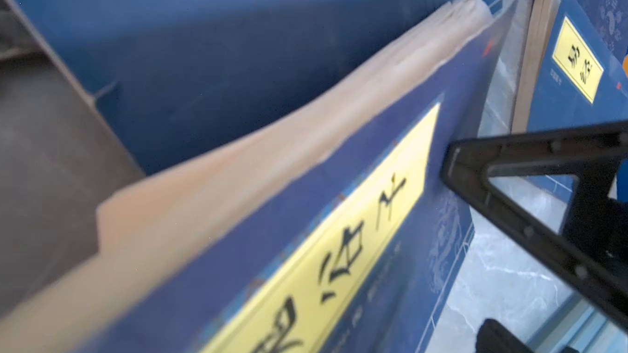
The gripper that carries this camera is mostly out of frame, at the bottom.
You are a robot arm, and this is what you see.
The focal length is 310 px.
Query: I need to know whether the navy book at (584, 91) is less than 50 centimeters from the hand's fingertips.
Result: Yep
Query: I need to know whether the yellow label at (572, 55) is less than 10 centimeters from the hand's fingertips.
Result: Nope
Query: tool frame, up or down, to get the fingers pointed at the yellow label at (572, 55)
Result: Up
